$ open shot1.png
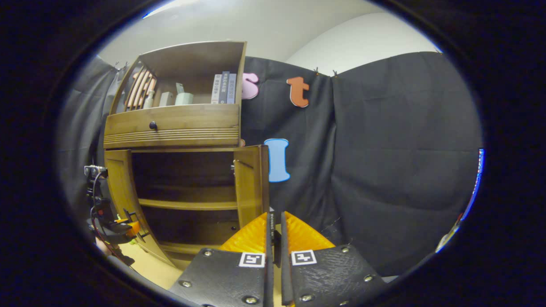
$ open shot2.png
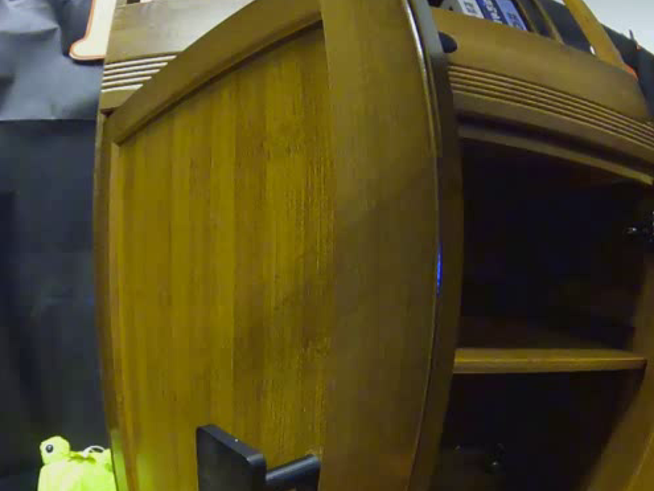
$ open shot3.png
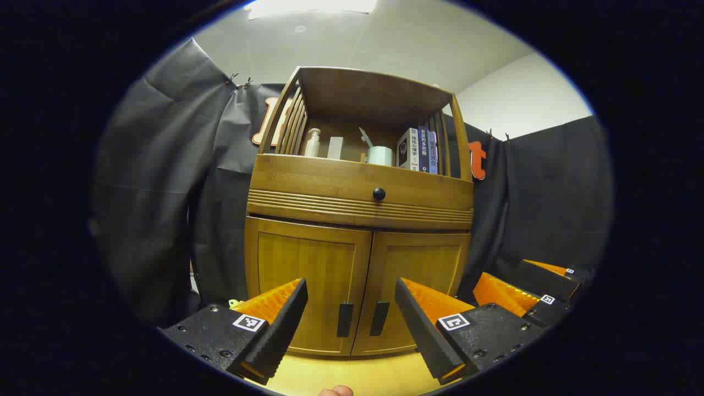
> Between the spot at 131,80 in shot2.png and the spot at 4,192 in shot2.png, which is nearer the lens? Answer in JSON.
{"answer": "spot at 131,80 in shot2.png"}
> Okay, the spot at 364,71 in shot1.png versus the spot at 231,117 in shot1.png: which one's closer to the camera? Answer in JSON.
{"answer": "spot at 231,117 in shot1.png"}
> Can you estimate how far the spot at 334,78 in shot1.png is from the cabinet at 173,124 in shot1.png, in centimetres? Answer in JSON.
{"answer_cm": 116.7}
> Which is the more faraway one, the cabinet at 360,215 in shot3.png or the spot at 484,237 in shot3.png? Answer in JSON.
{"answer": "spot at 484,237 in shot3.png"}
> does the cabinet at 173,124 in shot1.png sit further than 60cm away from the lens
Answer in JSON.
{"answer": false}
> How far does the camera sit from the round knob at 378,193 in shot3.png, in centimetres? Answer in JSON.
{"answer_cm": 33.3}
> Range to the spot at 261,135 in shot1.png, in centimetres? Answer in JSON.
{"answer_cm": 88.0}
